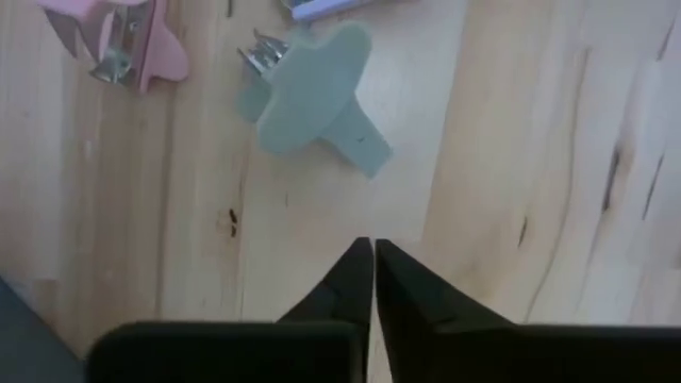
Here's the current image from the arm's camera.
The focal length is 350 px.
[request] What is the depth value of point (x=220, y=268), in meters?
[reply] Approximately 0.130 m
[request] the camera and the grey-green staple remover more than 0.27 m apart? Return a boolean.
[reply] False
